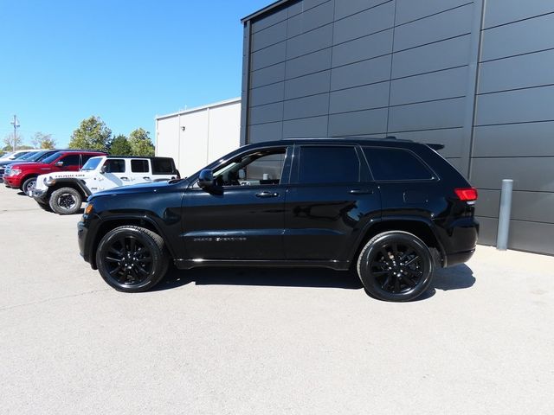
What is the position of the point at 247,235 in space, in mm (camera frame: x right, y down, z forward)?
(-340, 320, 4430)

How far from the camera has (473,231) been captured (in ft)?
14.5

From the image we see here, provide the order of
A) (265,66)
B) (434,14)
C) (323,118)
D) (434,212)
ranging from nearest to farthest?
(434,212) < (434,14) < (323,118) < (265,66)

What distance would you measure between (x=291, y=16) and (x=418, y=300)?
1107 centimetres

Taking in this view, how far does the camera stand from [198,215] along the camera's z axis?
175 inches

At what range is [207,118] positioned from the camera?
21375 mm

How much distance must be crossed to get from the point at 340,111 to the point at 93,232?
26.5 feet

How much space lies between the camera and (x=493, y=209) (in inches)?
304

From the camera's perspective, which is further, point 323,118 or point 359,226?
point 323,118

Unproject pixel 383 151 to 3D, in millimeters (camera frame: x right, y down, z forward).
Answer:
(1243, -654, 4559)

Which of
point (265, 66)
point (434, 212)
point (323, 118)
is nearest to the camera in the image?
point (434, 212)

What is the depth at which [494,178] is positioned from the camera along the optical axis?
25.2 ft

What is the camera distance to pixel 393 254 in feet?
14.5

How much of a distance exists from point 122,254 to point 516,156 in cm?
710

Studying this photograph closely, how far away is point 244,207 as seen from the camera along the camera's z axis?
4430 millimetres

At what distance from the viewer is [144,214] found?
4.48 meters

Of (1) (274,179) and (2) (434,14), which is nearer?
(1) (274,179)

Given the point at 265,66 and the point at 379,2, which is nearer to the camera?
the point at 379,2

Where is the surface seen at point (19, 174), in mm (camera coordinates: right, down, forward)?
(-9501, -1230, 14352)

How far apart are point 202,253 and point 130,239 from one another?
0.89 meters

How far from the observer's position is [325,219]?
4.39 m

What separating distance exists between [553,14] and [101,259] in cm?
824

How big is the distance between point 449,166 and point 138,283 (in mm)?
3891
